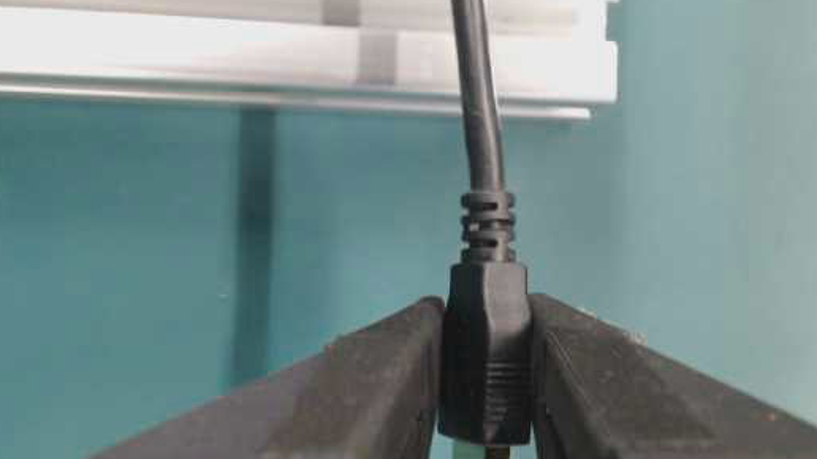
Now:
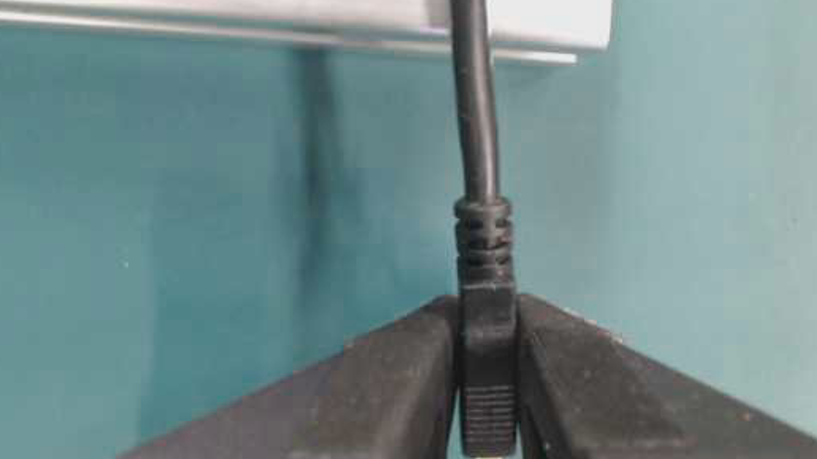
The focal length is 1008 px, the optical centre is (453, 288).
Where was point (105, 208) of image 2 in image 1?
[204, 248]
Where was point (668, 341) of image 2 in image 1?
[677, 349]
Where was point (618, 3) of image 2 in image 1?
[621, 69]
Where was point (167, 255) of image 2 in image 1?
[254, 286]
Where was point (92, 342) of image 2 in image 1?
[194, 360]
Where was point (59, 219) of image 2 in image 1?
[166, 258]
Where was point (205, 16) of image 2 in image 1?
[292, 87]
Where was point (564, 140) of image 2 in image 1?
[581, 181]
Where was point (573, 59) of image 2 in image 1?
[586, 114]
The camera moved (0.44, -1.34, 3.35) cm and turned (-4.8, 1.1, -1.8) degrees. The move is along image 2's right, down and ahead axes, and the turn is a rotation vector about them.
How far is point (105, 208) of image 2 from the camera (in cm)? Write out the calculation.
Same point in image 1: (204, 248)
Lens distortion: small
Corrected for the turn = (204, 248) rotated by (4.8, -1.1, 1.8) degrees = (184, 154)
Parallax in x = 184 - 105 = 79 px
Pixels from centre = 184 - 453 = -269 px
Depth = (focal length * move right - pixels from centre * move ahead) / parallax = (1008 * 0.44 - (-269) * 3.35) / 79 = (443.52 - (-901.15)) / 79 = 1344.67 / 79 = 17.0 cm
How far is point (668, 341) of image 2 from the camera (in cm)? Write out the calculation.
Same point in image 1: (677, 349)
Lens distortion: small
Corrected for the turn = (677, 349) rotated by (4.8, -1.1, 1.8) degrees = (656, 271)
Parallax in y = 271 - 341 = -70 px
Pixels from centre = 271 - 288 = -17 px
Depth = (focal length * move down - pixels from centre * move ahead) / parallax = (1008 * (-1.34) - (-17) * 3.35) / (-70) = (-1350.72 - (-56.95)) / (-70) = -1293.77 / (-70) = 18.5 cm
